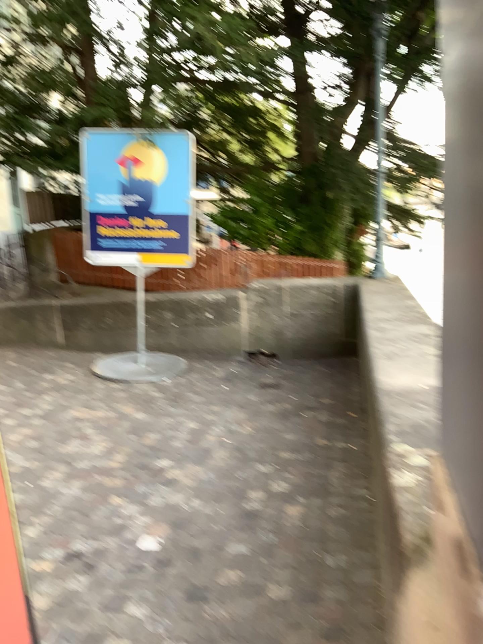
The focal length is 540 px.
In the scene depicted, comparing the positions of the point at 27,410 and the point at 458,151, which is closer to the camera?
the point at 458,151

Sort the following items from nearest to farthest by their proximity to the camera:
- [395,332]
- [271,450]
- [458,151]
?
[458,151] < [395,332] < [271,450]

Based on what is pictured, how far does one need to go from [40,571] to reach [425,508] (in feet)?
5.79

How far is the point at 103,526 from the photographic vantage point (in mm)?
2609

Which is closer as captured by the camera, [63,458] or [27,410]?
[63,458]

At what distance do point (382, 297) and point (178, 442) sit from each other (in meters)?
2.02

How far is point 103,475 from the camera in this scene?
124 inches

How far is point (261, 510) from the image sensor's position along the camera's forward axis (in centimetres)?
268

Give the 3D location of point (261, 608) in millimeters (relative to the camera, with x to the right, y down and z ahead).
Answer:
(71, 1069, 1999)

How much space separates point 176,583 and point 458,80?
6.70 feet

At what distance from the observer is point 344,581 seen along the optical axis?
6.92 ft

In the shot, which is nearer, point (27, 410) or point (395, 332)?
point (395, 332)

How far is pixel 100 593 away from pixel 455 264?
76.6 inches

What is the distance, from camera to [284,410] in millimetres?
4156

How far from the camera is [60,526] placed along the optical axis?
2.62m

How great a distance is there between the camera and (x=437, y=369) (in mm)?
2459

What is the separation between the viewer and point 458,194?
0.81m

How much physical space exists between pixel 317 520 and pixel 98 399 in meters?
2.58

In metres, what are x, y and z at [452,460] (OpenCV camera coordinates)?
(0.36, 0.24, 0.94)

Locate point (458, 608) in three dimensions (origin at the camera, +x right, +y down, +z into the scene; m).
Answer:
(0.36, 0.49, 0.91)

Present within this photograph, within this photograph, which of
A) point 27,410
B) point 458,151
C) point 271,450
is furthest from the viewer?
point 27,410

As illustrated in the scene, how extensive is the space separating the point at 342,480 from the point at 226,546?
0.82 meters

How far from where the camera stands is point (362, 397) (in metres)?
4.37
